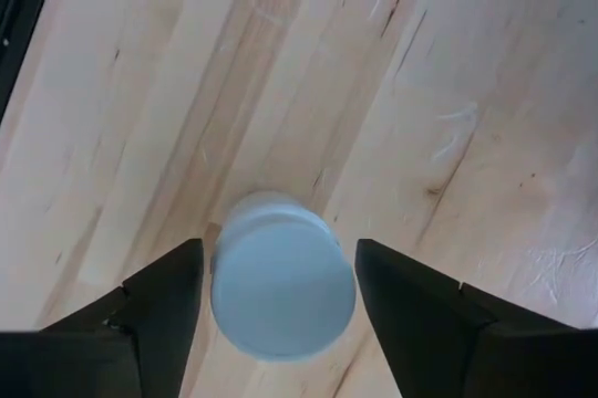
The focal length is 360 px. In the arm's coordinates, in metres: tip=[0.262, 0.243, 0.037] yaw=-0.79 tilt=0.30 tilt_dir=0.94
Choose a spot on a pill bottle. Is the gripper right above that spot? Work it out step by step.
Pill bottle: pixel (282, 275)
Where the gripper would land: (287, 258)
Offset right in the picture ≈ -0.003 m
Offset up in the picture ≈ 0.001 m
Picture right, in the arm's axes = (cos(yaw), sin(yaw)) = (cos(-0.79), sin(-0.79)) = (0.704, -0.710)
Picture up, in the arm's axes = (-sin(yaw), cos(yaw)) = (0.710, 0.704)
Move = offset right · picture right + offset up · picture up = -0.003 · (0.704, -0.710) + 0.001 · (0.710, 0.704) = (-0.001, 0.003) m
Target = tip + move = (0.262, 0.243) + (-0.001, 0.003) = (0.261, 0.246) m
Length of the move = √((-0.001)² + 0.003²) = 0.003 m
Lined up (within 0.02 m)? 0.003 < 0.02, so yes
